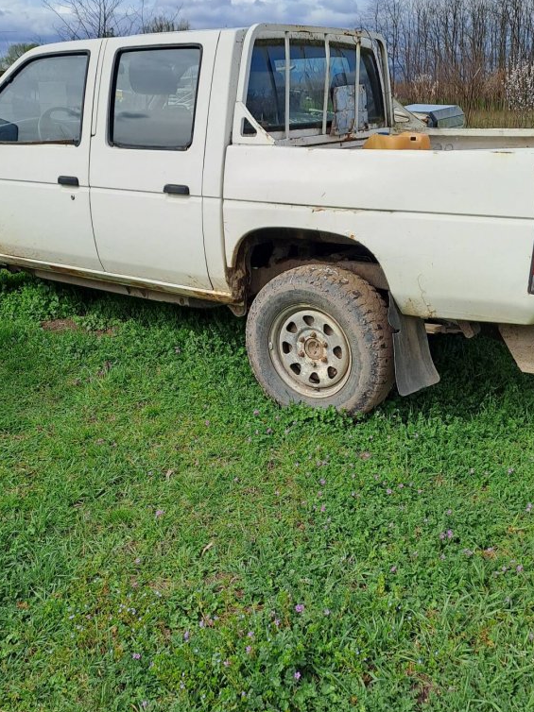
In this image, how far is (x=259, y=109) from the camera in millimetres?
4368

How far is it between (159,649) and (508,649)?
121cm

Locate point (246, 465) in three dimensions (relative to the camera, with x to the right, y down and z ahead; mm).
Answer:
(-104, 545, 3891)

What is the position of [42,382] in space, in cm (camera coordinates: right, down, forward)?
(-142, 17, 491)

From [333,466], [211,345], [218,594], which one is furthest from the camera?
[211,345]

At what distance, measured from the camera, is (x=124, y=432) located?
4.25m

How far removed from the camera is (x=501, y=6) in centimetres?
1851

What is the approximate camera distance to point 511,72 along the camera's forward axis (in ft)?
51.9

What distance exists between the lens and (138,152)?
4.58 m

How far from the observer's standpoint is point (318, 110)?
15.7ft

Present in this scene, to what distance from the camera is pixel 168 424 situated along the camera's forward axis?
14.2 ft

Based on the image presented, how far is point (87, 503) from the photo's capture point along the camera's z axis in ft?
11.9

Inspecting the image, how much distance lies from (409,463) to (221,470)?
93cm

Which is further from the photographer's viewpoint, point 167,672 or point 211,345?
point 211,345

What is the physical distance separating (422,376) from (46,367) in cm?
249

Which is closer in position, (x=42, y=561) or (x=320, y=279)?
(x=42, y=561)

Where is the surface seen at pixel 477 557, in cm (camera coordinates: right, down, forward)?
(85, 81, 314)

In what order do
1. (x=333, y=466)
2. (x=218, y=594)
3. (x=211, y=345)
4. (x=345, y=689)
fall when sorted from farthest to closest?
(x=211, y=345) → (x=333, y=466) → (x=218, y=594) → (x=345, y=689)

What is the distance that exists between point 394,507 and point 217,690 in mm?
1254

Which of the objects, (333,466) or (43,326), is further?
(43,326)

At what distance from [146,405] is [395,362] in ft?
4.89

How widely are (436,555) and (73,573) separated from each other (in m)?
1.47

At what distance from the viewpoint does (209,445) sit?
4.11 meters
